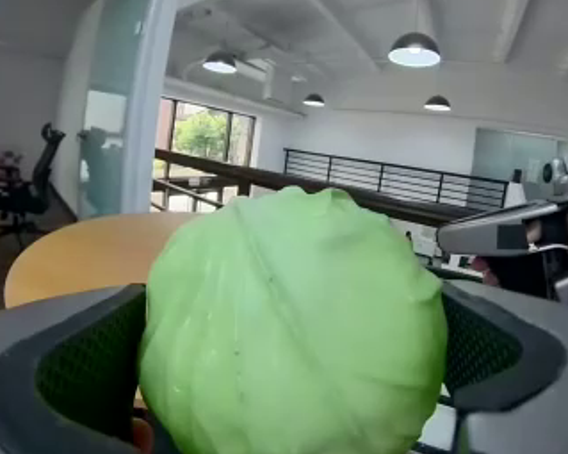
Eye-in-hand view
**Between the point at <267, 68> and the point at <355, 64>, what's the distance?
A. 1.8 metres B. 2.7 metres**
B

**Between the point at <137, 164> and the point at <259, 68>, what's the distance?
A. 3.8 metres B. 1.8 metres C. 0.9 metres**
A

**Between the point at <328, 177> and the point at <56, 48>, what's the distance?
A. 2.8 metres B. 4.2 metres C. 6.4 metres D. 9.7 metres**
C

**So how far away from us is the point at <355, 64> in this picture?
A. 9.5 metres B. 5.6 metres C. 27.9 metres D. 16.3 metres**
B

